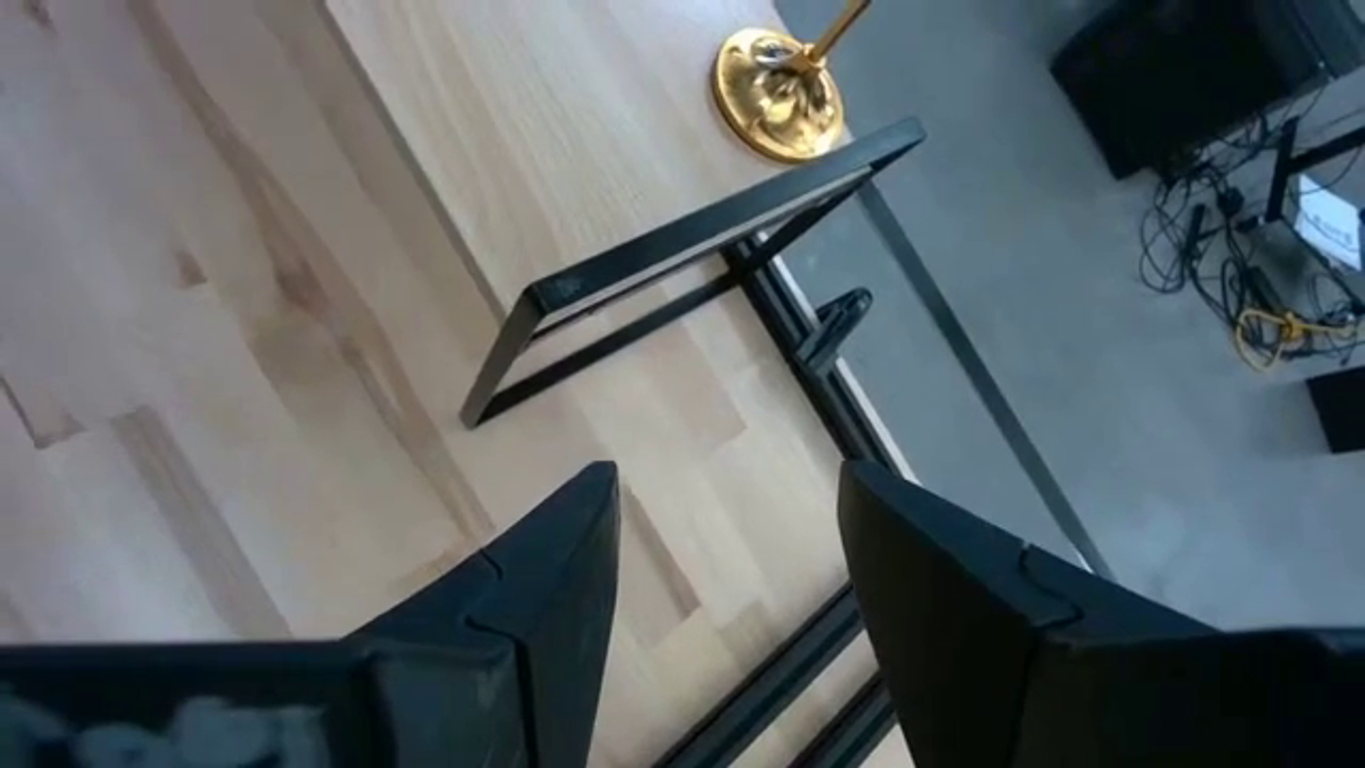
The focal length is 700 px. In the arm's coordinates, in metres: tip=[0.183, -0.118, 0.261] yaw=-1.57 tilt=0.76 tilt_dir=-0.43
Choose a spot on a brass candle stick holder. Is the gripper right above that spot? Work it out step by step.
Brass candle stick holder: pixel (775, 88)
Where the gripper would land: (497, 573)
Offset right in the image ≈ 0.080 m
Offset up in the image ≈ 0.200 m
Image right, in the arm's axes = (cos(yaw), sin(yaw)) = (cos(-1.57), sin(-1.57)) = (0.001, -1.000)
Image up, in the arm's axes = (-sin(yaw), cos(yaw)) = (1.000, 0.001)
Move = offset right · image right + offset up · image up = 0.080 · (0.001, -1.000) + 0.200 · (1.000, 0.001) = (0.200, -0.080) m
Goal = tip + move = (0.183, -0.118) + (0.200, -0.080) = (0.383, -0.198) m
Length of the move = √(0.200² + (-0.080)²) = 0.215 m
Lined up (within 0.02 m)? 0.215 ≥ 0.02, so no
